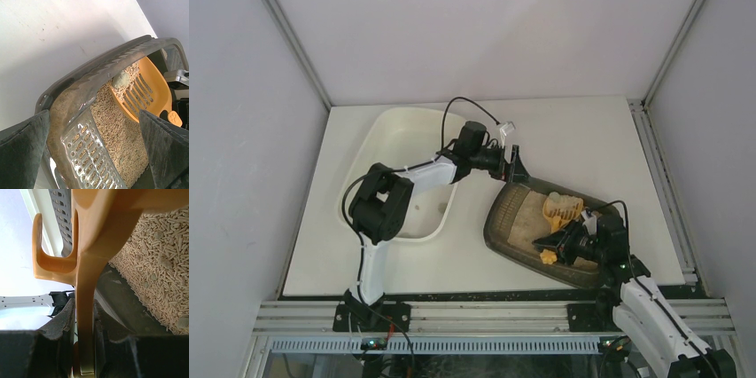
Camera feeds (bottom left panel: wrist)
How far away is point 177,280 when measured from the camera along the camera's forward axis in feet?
0.449

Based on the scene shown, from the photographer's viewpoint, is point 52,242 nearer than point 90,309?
No

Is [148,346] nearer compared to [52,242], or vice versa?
[148,346]

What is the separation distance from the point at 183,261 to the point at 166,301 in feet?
0.163

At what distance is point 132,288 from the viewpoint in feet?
0.688

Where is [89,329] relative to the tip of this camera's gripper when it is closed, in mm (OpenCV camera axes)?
(7, 11, -55)

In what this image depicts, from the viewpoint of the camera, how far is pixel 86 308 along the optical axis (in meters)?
0.090

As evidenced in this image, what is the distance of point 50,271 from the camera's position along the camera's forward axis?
0.366 feet

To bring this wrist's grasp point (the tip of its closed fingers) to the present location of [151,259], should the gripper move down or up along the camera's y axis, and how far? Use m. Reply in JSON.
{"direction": "up", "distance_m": 0.039}

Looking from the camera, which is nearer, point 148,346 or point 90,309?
point 148,346

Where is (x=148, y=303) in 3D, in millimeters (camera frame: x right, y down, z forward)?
(63, 24, 186)

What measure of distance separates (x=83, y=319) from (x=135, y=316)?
4.64 inches

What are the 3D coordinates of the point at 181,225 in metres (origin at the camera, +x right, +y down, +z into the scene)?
(0.060, -0.040, 0.109)

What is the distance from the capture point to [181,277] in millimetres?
132

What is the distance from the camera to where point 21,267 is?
78.1cm

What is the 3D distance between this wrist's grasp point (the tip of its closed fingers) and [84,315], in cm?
5.8

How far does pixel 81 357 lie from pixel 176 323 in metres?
0.109

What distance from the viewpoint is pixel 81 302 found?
0.289ft

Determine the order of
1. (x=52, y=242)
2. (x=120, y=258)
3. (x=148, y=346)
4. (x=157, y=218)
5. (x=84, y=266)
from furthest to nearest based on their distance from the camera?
(x=52, y=242) → (x=120, y=258) → (x=157, y=218) → (x=84, y=266) → (x=148, y=346)

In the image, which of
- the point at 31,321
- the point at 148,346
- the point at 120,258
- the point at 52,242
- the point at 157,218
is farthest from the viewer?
the point at 31,321

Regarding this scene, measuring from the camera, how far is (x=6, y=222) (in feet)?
2.334

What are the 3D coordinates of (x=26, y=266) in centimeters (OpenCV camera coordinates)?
(-36.0, -8.8, 78.9)

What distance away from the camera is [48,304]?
1.690 feet

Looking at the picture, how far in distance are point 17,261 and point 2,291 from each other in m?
0.174

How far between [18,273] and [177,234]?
0.811 meters

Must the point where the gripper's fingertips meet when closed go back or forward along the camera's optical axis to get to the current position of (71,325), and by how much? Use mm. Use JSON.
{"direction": "back", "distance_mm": 63}

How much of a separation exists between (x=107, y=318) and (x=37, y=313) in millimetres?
466
